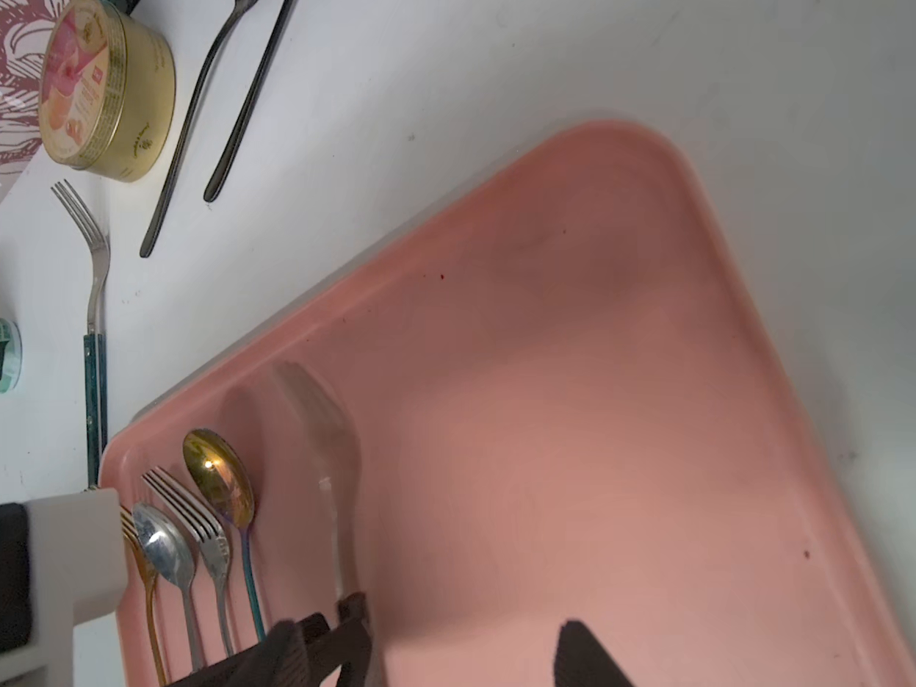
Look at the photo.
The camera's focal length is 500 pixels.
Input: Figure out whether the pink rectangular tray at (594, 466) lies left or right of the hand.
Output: Right.
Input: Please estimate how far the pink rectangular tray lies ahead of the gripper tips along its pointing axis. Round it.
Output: 0.08 m.
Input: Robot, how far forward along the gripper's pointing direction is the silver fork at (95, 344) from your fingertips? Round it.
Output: 0.26 m.
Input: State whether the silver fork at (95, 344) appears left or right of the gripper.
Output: Left.
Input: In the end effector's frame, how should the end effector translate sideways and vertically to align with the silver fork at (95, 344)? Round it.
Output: Left 0.24 m, down 0.06 m.
